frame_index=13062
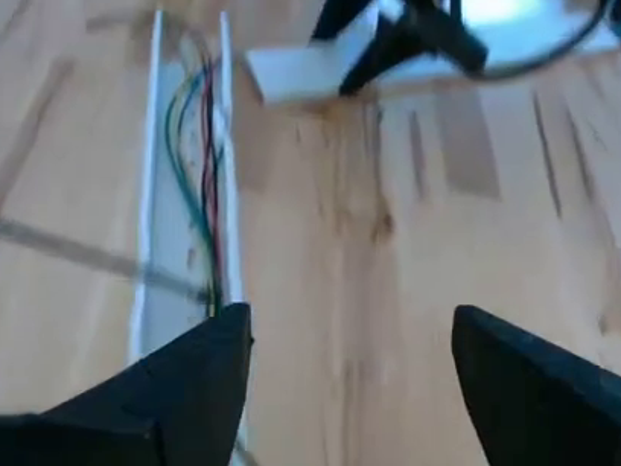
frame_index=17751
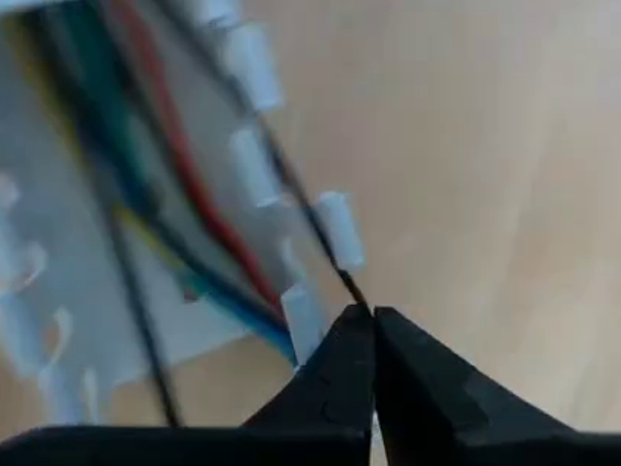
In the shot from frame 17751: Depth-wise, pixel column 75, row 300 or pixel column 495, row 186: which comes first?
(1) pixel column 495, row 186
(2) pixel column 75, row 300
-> 2
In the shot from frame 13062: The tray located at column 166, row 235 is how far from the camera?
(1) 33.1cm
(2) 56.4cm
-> 1
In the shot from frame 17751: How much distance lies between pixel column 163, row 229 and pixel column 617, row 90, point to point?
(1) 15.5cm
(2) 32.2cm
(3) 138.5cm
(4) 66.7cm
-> 1
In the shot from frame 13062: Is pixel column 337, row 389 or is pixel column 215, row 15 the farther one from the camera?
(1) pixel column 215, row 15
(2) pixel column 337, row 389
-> 1
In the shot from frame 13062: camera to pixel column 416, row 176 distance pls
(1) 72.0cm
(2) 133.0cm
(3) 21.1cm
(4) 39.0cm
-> 4
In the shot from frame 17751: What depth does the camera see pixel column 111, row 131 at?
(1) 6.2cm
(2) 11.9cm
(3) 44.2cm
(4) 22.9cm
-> 2
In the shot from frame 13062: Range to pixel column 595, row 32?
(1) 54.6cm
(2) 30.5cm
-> 1
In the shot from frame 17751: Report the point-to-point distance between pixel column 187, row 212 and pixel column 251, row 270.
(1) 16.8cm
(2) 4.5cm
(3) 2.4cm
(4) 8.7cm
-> 3
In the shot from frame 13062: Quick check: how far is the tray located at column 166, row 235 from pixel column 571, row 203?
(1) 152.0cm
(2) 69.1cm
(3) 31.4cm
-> 3
